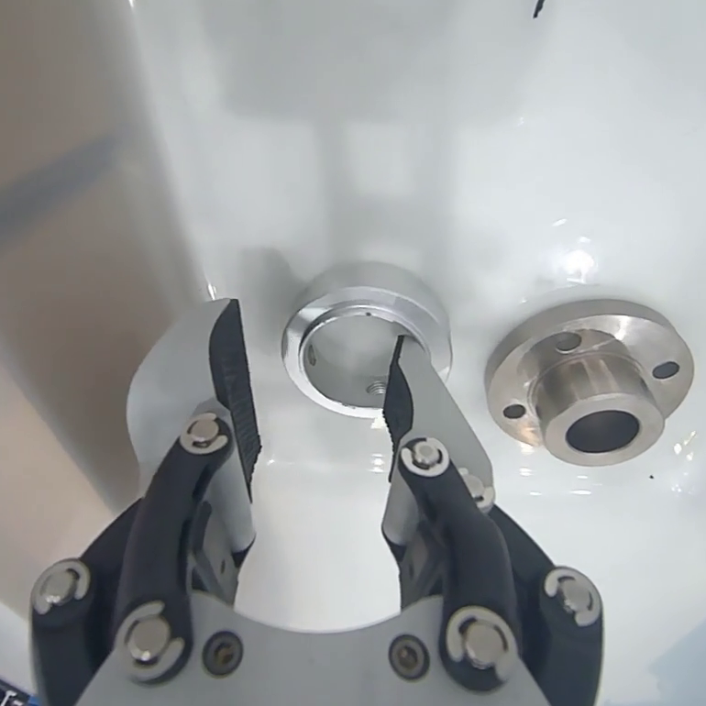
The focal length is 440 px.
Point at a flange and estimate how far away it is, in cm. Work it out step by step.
Pixel: (589, 378)
Endpoints: (554, 454), (621, 301)
Span in pixels = sqrt((621 - 554)**2 + (454 - 301)**2) = 167 px
Real span ~ 4.6 cm
Distance from the camera = focal length * real span / span in pixels = 440 * 4.6 / 167 = 12.1 cm
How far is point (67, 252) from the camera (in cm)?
9.2
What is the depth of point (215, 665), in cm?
5.9
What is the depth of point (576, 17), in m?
0.082
